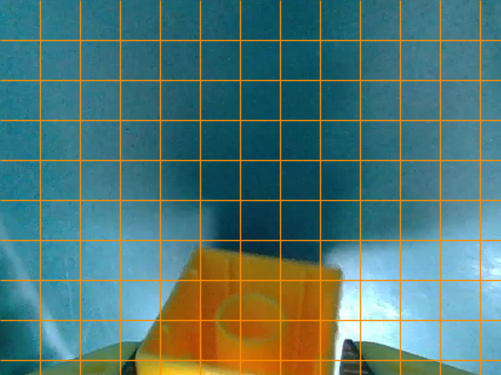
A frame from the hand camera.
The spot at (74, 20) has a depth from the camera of 9.8 cm.
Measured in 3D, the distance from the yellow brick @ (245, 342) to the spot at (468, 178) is 6.0 cm.
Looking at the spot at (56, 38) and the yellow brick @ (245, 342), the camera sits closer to the yellow brick @ (245, 342).
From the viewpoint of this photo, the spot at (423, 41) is 9.5 cm away.
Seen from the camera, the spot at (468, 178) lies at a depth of 10.2 cm.
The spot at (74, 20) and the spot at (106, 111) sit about 2.0 cm from each other.
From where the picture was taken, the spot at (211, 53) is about 9.8 cm away.
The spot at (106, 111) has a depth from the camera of 10.6 cm.
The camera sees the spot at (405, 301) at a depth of 11.4 cm.
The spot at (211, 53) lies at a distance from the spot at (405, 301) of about 7.3 cm.
